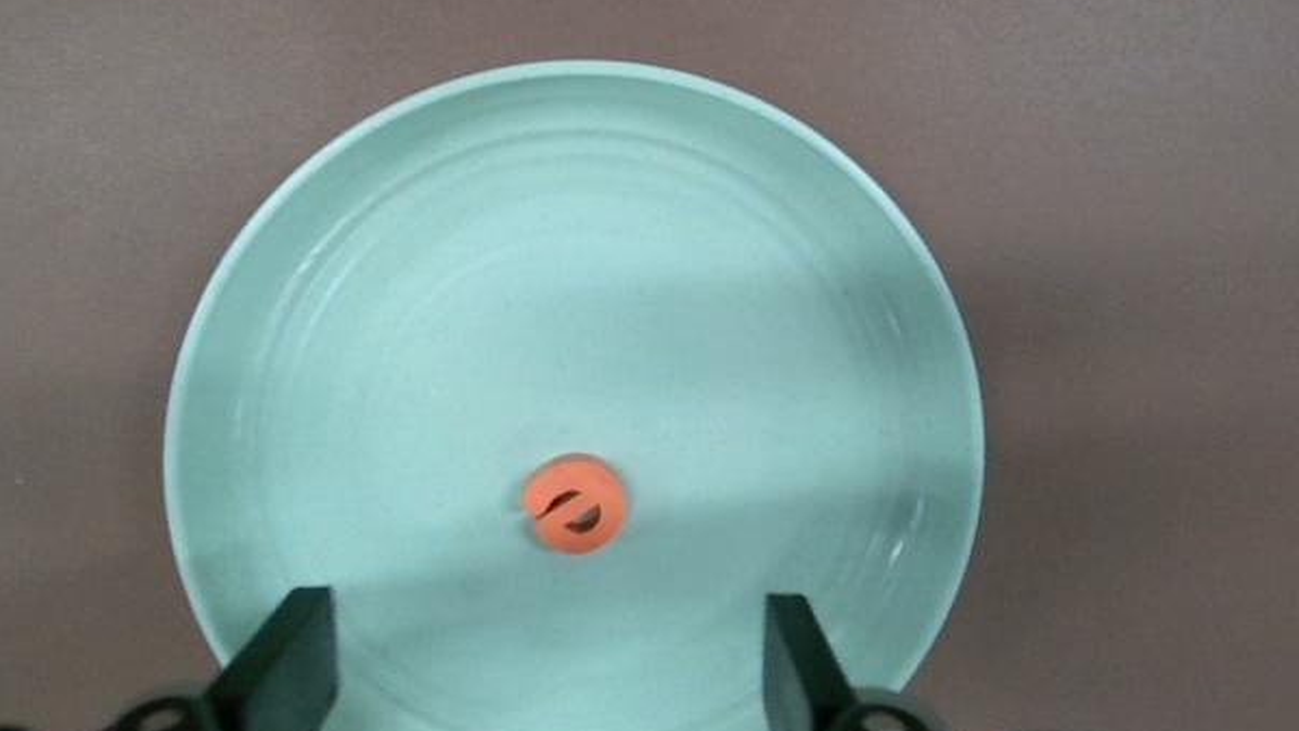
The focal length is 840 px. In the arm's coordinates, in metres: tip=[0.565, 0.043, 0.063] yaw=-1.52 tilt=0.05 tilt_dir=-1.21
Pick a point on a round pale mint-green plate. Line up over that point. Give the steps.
Round pale mint-green plate: pixel (616, 263)
Spot straight below the gripper: (557, 526)
Error right in the image ≈ 0.016 m
Error up in the image ≈ 0.067 m
Image right, in the arm's axes = (cos(yaw), sin(yaw)) = (cos(-1.52), sin(-1.52)) = (0.051, -0.999)
Image up, in the arm's axes = (-sin(yaw), cos(yaw)) = (0.999, 0.051)
Move = error right * image right + error up * image up = 0.016 * (0.051, -0.999) + 0.067 * (0.999, 0.051) = (0.068, -0.013) m
New position = tip + move = (0.565, 0.043) + (0.068, -0.013) = (0.633, 0.030) m
Length of the move = sqrt(0.068^2 + (-0.013)^2) = 0.069 m
Lined up already (within 0.02 m)? 0.069 >= 0.02, so no
